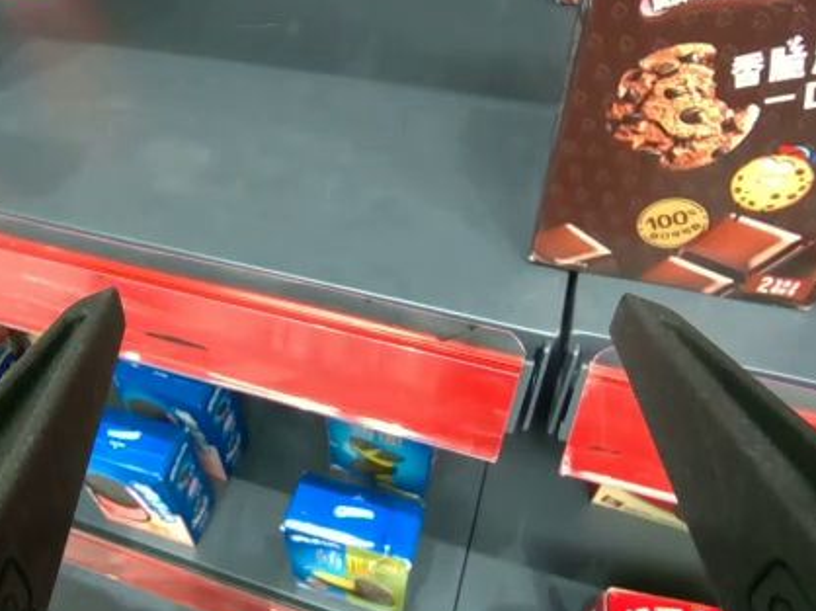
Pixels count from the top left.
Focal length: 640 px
### Would tapping the brown box seen at 756,118 from the right move it closer to the middle of the image?
(1) no (2) yes
(2) yes

### Which way does the brown box seen at 756,118 travel if it's shoved inward, toward the photo's middle, right or left?
(1) right (2) left
(2) left

